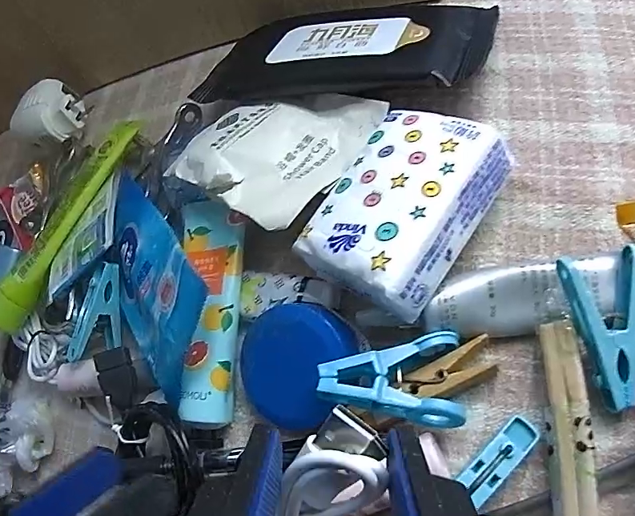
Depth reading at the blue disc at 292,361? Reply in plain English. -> It's roughly 0.182 m from the lens.
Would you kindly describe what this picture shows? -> A cluttered assortment of small household items, including packets, clothes pegs, cables and tubes, lies on a pale checked cloth in front of a gripper.
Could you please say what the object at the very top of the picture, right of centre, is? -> It is a black packet with a white label.
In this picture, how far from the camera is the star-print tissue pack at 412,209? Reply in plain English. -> The depth is 0.160 m.
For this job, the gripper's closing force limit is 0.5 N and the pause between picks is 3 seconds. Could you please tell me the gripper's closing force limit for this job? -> The closing force limit is 0.5 N.
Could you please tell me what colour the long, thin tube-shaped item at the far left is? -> Lime green
